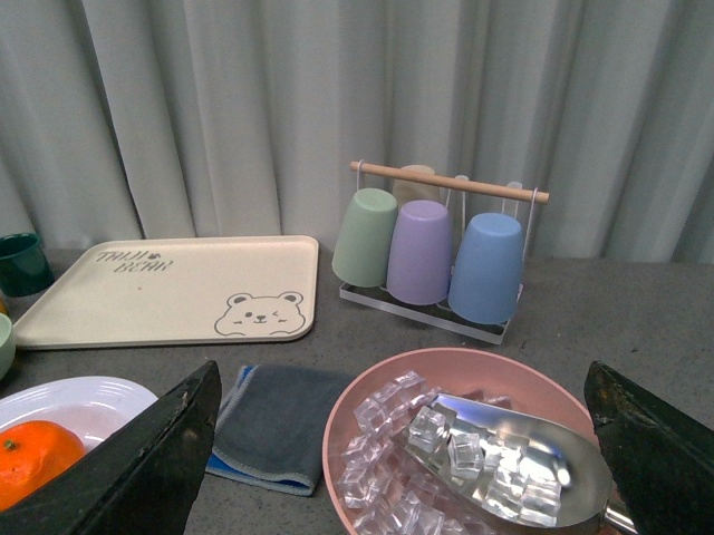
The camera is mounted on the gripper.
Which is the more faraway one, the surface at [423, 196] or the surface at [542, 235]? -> the surface at [542, 235]
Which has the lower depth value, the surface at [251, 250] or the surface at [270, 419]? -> the surface at [270, 419]
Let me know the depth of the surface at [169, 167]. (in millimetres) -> ~683 mm
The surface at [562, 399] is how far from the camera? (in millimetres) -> ~335 mm
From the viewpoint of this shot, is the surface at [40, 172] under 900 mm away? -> yep
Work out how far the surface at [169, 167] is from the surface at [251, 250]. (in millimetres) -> ~179 mm
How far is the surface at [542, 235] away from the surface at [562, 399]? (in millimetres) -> ~475 mm
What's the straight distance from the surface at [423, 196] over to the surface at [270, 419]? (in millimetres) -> ~333 mm
